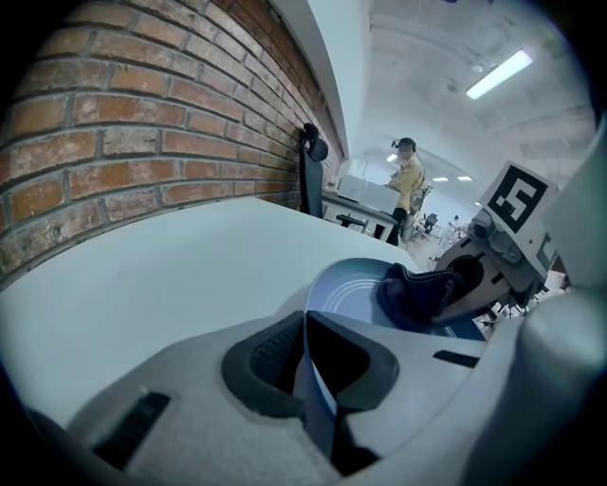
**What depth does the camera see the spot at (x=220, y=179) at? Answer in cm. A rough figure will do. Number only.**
37

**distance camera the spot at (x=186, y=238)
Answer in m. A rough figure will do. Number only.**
0.21

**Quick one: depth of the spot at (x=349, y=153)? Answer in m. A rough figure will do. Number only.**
1.99

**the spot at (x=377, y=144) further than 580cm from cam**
No

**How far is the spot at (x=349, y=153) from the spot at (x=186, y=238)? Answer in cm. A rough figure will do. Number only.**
245

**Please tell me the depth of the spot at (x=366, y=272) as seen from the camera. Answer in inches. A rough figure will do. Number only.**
8

